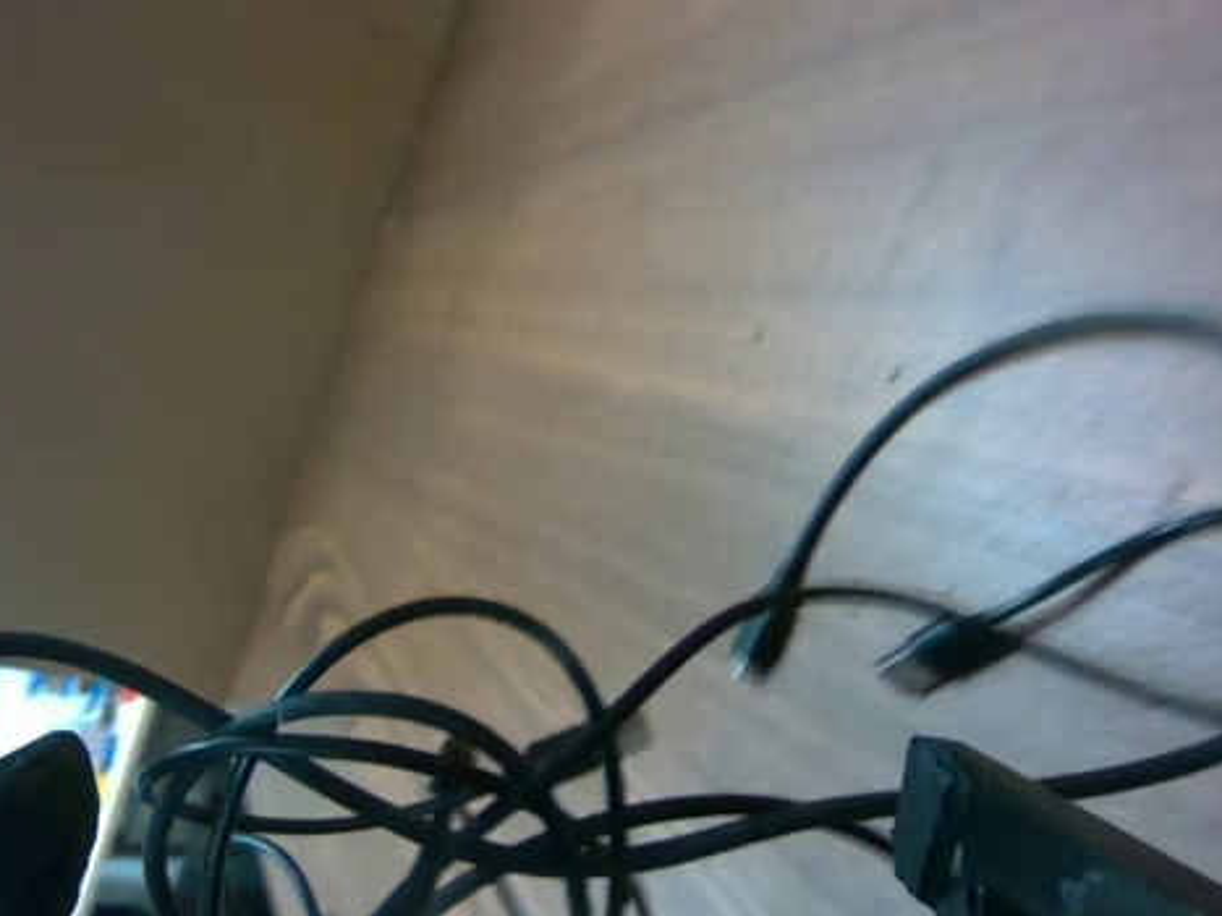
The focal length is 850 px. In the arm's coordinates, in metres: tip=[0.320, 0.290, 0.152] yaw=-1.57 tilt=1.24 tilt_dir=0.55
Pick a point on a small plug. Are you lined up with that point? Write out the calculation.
Small plug: at (956, 647)
Where the gripper would land if it went straight down: (1182, 854)
Gap right in the picture: about -0.036 m
Gap up in the picture: about 0.053 m
Picture right, in the arm's axes = (cos(yaw), sin(yaw)) = (cos(-1.57), sin(-1.57)) = (0.001, -1.000)
Picture up, in the arm's axes = (-sin(yaw), cos(yaw)) = (1.000, 0.001)
Move = gap right * picture right + gap up * picture up = -0.036 * (0.001, -1.000) + 0.053 * (1.000, 0.001) = (0.053, 0.036) m
Target = tip + move = (0.320, 0.290) + (0.053, 0.036) = (0.373, 0.326) m
Distance to move = sqrt(0.053^2 + 0.036^2) = 0.064 m
Lined up (within 0.02 m)? 0.064 >= 0.02, so no
